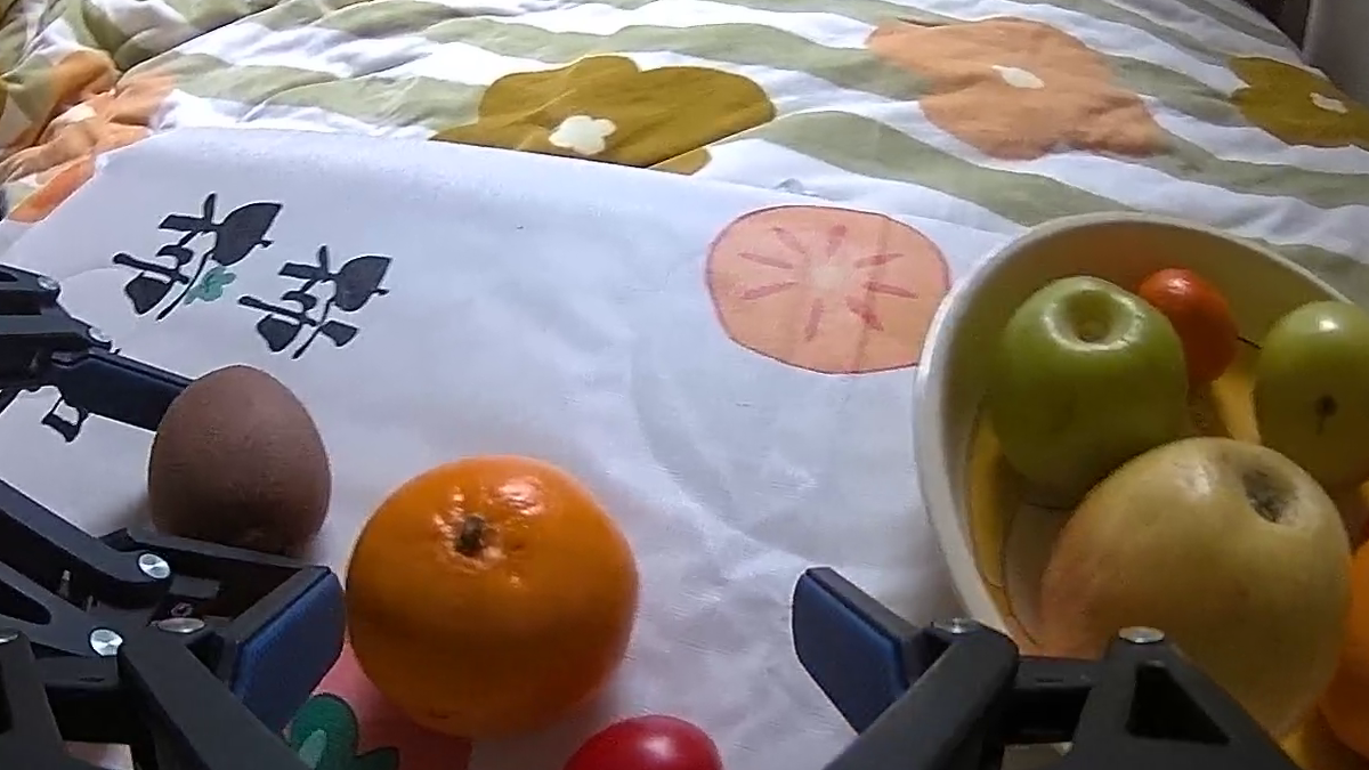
- To get the brown kiwi out of the picture by the longest sideways route, do I slide it left or right?
- Right
- To slide the brown kiwi until it touches the orange seen at (491, 585), which way, right or left, must the brown kiwi be pushed as seen in the image?
- Right
